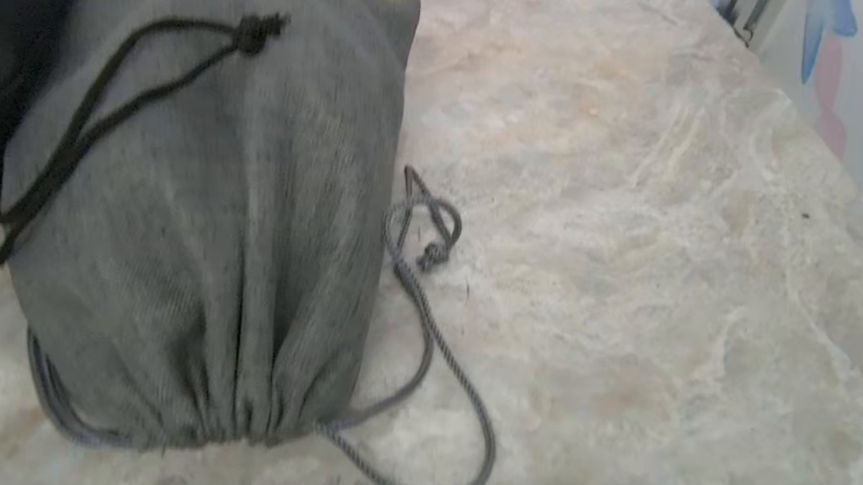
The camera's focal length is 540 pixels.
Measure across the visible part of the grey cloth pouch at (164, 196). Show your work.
Actual size ≈ 17.8 cm
Edge pixels: (4, 176), (456, 233)
Size in the image = sqrt((456 - 4)^2 + (233 - 176)^2) = 456 px
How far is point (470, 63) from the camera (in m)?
0.368
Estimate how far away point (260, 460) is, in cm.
18.2
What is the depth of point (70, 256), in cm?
15.9
